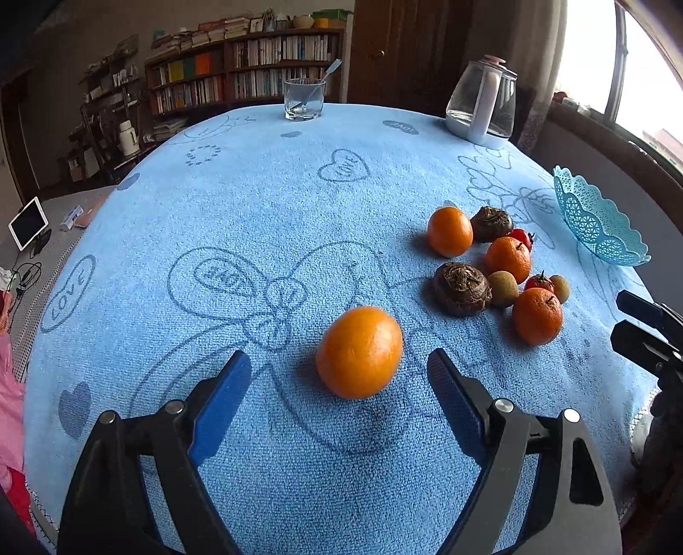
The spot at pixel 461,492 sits 3.4 in from the camera.
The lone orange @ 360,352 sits 4.0 in from the camera.
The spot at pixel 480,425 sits 2.5 in from the camera.
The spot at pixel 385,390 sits 4.8 in from the camera.
